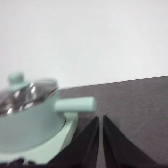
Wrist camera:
Operator: Camera-to-pot at (24,120) range? Reply in plain English.
Robot: The range from the camera to the pot at (24,120) is 28.7 cm.
Operator: does the gripper need to shift left to line up with the pot at (24,120)
(Y/N)
Robot: Y
